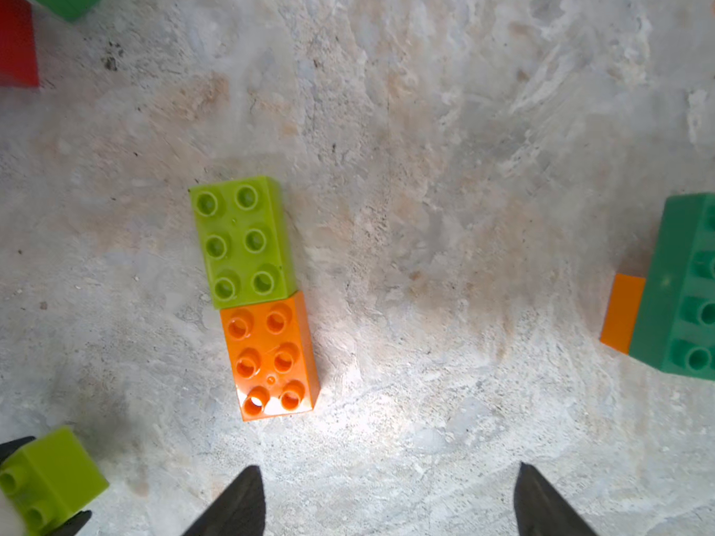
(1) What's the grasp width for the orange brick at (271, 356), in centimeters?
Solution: around 3.3cm
